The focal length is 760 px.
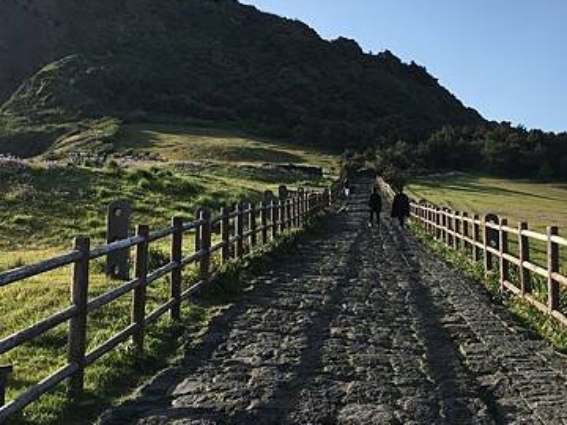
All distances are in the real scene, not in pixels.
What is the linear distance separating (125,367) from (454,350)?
3521mm

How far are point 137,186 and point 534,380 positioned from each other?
2431cm

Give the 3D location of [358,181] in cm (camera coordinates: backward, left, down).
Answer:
(-7448, -734, -300)

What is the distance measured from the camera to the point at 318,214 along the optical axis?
34.7 metres

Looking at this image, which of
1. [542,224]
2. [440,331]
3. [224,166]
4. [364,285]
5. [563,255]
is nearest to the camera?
[440,331]

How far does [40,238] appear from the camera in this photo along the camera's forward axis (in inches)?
811

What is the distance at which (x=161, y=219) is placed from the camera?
24311 mm

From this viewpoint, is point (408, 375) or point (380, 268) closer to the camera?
point (408, 375)

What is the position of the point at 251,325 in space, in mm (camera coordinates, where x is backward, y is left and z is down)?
(-9825, 398, 1419)

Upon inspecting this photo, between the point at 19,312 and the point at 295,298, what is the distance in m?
4.12

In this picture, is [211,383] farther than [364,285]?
No

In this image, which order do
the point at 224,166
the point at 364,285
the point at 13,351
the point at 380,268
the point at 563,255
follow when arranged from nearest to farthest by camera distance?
the point at 13,351, the point at 364,285, the point at 380,268, the point at 563,255, the point at 224,166

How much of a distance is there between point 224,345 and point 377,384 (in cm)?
234

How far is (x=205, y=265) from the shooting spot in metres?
12.2

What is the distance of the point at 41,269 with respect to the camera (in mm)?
5790

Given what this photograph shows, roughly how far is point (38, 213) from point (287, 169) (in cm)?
4377

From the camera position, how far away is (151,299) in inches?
431

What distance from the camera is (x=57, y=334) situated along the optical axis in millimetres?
8817

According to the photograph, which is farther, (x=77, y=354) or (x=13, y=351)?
(x=13, y=351)

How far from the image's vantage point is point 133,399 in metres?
6.59

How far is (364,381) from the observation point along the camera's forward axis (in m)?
6.94

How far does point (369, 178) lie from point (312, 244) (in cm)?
5713

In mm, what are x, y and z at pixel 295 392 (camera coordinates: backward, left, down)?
(-6621, -108, 1532)
